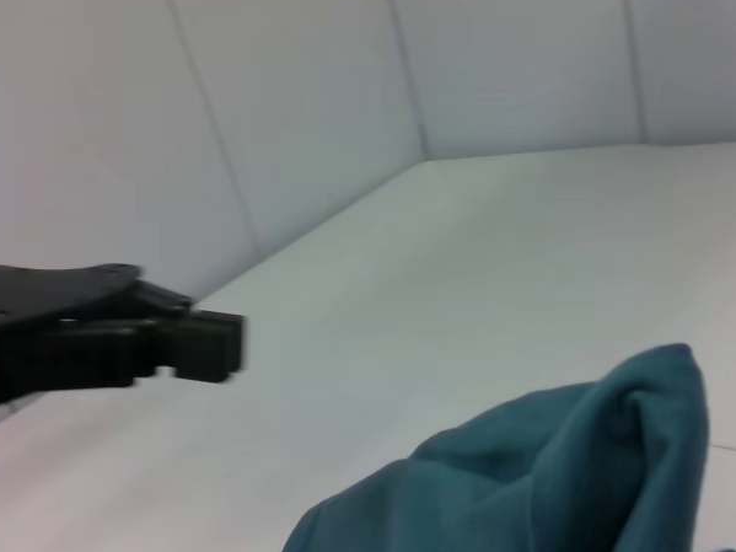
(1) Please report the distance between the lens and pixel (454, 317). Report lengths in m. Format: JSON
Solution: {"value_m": 0.726}
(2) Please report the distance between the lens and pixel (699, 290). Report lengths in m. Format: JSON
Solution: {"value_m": 0.635}
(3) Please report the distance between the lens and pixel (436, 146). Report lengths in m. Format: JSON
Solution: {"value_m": 1.267}
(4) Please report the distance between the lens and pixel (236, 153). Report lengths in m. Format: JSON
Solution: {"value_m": 1.031}
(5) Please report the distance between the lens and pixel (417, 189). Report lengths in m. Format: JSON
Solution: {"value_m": 1.158}
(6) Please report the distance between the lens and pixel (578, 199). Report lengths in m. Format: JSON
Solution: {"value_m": 0.913}
